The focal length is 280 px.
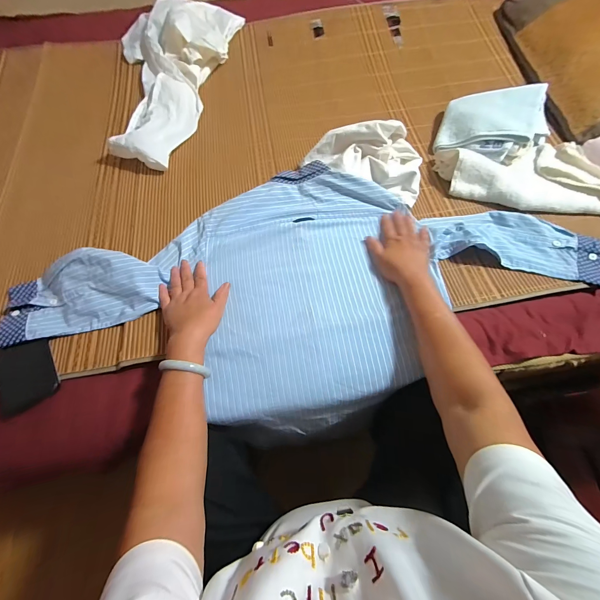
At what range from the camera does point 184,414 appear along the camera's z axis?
374 millimetres

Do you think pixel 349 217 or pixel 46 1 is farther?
pixel 46 1

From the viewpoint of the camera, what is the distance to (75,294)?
48.7 cm

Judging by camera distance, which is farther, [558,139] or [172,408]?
[558,139]

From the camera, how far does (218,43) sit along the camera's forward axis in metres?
0.773

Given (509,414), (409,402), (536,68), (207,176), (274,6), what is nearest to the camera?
(509,414)

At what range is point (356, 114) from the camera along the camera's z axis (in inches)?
29.78

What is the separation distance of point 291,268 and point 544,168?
0.583 meters

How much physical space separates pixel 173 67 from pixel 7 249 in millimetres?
605

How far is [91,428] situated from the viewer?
1.371ft

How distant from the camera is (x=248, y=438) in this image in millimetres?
565

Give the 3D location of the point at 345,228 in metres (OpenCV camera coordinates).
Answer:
(0.093, -0.144, 0.589)

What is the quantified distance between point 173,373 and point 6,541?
2.912 feet

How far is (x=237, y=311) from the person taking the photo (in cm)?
50.3

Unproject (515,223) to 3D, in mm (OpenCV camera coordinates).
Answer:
(421, -148, 567)

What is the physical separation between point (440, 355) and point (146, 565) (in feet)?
1.341

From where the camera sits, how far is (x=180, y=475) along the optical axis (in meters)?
0.336

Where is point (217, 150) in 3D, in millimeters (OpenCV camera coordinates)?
(-198, -355, 686)

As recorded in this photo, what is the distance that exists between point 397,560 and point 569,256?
0.585 m

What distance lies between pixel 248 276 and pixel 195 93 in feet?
1.825

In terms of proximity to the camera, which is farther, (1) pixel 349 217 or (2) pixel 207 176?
(2) pixel 207 176

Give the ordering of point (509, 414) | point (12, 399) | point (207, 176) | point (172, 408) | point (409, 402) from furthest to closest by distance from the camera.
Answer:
point (207, 176)
point (409, 402)
point (12, 399)
point (172, 408)
point (509, 414)

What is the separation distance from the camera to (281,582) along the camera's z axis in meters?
0.252
